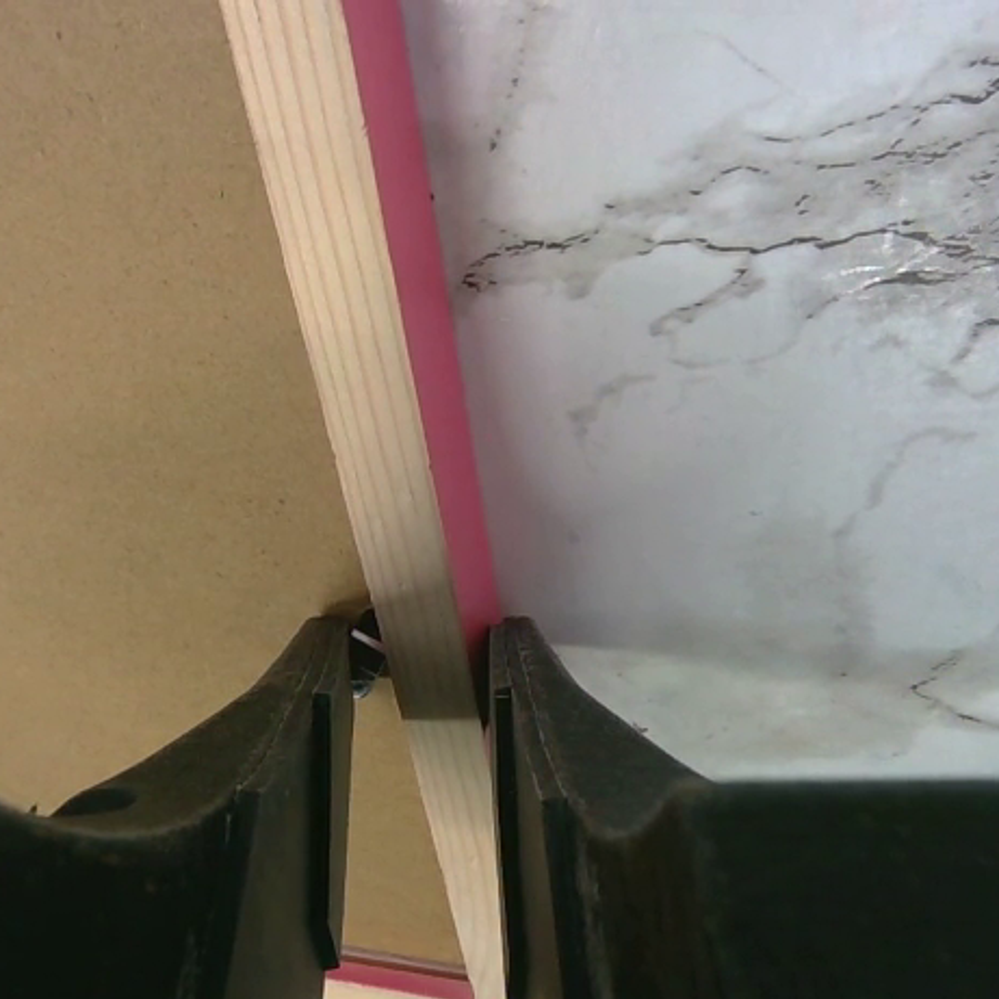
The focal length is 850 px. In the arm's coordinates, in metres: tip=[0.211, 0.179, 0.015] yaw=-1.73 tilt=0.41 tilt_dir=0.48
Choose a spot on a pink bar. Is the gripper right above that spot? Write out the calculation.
Pink bar: at (484, 605)
Going straight down, the gripper lands at: (428, 637)
Offset right in the picture ≈ 0.009 m
Offset up in the picture ≈ 0.007 m
Picture right, in the arm's axes = (cos(yaw), sin(yaw)) = (cos(-1.73), sin(-1.73)) = (-0.159, -0.987)
Picture up, in the arm's axes = (-sin(yaw), cos(yaw)) = (0.987, -0.159)
Move = offset right * picture right + offset up * picture up = 0.009 * (-0.159, -0.987) + 0.007 * (0.987, -0.159) = (0.005, -0.010) m
New position = tip + move = (0.211, 0.179) + (0.005, -0.010) = (0.216, 0.169) m
Distance to move = sqrt(0.005^2 + (-0.010)^2) = 0.011 m
Lined up (within 0.02 m)? 0.011 < 0.02, so yes
